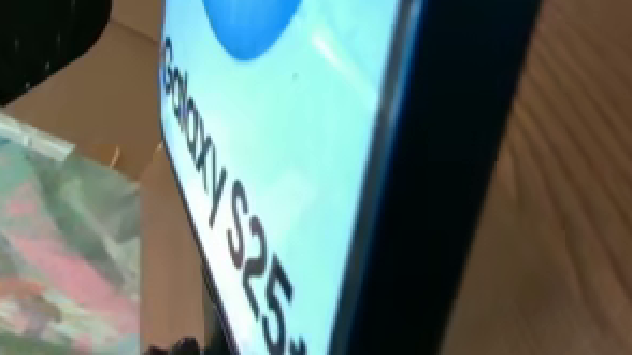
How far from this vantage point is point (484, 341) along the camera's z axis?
406mm

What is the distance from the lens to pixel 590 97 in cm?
41.3

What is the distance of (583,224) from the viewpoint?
0.39 m

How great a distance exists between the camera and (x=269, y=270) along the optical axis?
0.06 m

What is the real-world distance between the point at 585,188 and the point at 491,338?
96 mm

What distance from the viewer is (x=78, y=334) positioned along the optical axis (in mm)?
1231

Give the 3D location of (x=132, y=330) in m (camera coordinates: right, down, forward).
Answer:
(-0.332, 0.275, 1.242)

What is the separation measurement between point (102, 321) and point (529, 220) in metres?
0.98

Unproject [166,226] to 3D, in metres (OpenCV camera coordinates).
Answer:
(-0.185, 0.061, 0.850)

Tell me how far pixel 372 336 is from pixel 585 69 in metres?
0.41

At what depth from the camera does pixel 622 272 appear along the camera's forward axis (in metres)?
0.36

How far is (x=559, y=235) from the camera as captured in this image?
1.295 ft

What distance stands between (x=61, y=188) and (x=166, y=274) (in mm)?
328

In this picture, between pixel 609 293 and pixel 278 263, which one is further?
pixel 609 293

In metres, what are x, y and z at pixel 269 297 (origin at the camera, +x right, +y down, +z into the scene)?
(-0.004, 0.011, 0.064)

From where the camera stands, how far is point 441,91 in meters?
0.04

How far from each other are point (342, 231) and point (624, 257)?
0.34m

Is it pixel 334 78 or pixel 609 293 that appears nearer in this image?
pixel 334 78

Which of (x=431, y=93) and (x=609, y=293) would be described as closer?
(x=431, y=93)

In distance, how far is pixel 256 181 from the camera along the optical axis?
68mm

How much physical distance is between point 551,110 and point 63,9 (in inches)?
12.24
